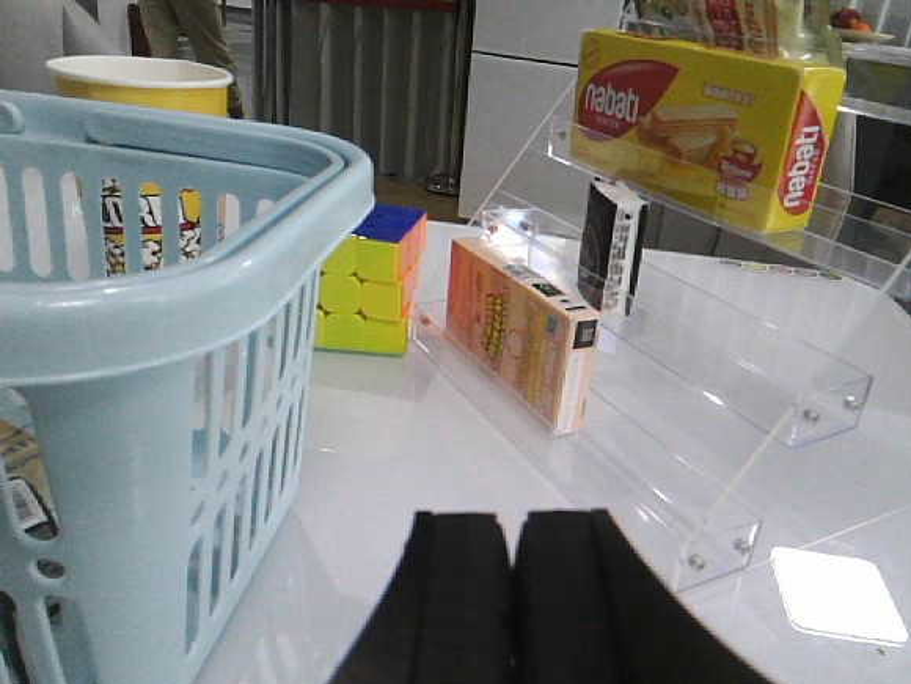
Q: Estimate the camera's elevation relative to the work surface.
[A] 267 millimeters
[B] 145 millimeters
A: [A] 267 millimeters
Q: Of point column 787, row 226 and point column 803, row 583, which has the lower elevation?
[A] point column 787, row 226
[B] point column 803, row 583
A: [B] point column 803, row 583
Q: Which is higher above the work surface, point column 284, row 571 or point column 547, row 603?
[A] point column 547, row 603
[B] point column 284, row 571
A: [A] point column 547, row 603
